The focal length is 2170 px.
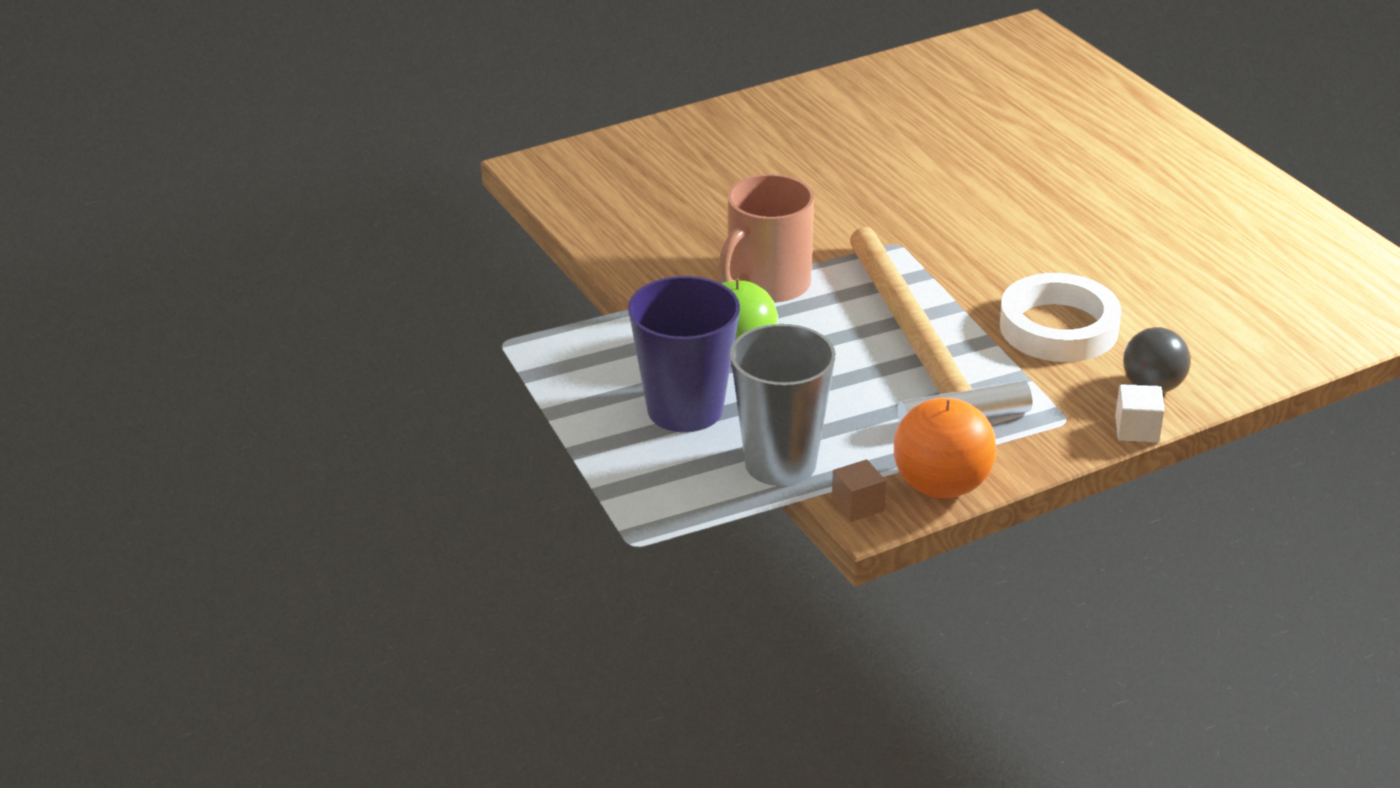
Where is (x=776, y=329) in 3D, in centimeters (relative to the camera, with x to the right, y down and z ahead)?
(6.1, -5.2, 174.4)

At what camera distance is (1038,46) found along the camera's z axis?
7.764 feet

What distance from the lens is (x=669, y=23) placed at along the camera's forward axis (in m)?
3.957

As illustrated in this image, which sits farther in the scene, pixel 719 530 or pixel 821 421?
pixel 719 530

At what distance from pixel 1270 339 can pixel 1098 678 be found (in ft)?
2.513

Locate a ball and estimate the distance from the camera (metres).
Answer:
(1157,359), 1.815 metres

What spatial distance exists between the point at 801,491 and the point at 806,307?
10.41 inches

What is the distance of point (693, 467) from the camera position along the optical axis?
177.4 cm

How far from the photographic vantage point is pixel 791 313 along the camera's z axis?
195.3 cm

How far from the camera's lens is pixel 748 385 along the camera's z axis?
1.694 meters

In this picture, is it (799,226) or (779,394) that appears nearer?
(779,394)

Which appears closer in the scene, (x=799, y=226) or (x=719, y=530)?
(x=799, y=226)

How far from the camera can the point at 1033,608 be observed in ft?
8.784

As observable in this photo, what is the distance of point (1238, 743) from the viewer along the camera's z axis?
2490 millimetres

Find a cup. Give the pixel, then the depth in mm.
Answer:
(684, 363), 1758 mm

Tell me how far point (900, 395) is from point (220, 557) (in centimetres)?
121.9

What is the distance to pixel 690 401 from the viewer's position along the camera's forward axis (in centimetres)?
178.8

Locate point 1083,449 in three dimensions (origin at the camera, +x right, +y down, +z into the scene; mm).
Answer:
(316, 46, 1791)

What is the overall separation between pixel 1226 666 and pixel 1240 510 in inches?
11.88
